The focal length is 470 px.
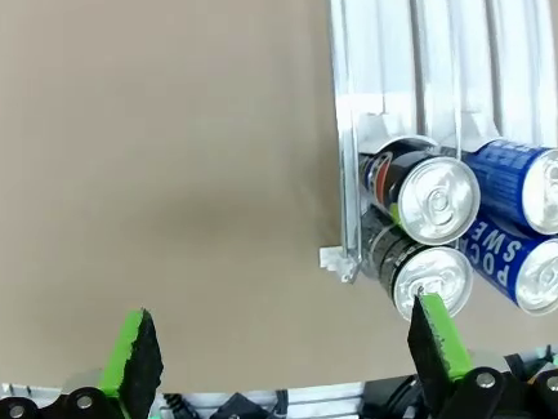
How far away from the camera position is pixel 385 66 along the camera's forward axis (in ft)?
1.178

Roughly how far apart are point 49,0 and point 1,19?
48mm

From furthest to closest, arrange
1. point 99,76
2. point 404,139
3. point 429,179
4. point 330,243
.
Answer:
1. point 330,243
2. point 99,76
3. point 404,139
4. point 429,179

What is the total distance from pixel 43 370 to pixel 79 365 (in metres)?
0.042

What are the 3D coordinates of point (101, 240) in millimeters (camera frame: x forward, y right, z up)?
(380, -151, -28)

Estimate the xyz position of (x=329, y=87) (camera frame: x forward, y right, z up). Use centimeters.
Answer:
(36.6, 4.1, 9.8)

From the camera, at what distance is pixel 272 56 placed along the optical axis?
1.173 ft

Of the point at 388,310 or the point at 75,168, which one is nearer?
the point at 75,168

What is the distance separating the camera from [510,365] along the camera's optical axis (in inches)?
24.05

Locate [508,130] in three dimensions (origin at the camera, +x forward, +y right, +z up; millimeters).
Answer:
(380, 206, 67)

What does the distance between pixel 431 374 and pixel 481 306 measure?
0.351 m

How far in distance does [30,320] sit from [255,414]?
1.076 feet

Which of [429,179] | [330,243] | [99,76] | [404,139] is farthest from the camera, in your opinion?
[330,243]

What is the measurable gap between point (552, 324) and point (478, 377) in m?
0.434

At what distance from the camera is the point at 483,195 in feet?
0.993

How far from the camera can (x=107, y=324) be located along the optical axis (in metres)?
0.397

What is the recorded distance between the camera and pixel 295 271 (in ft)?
1.311

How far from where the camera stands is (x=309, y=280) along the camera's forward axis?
40.2 centimetres

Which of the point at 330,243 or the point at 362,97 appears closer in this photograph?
the point at 362,97

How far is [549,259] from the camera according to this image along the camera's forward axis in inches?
10.22

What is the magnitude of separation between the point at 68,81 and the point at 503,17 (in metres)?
0.379

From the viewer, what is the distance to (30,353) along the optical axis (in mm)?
399

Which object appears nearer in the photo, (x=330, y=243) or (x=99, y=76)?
(x=99, y=76)
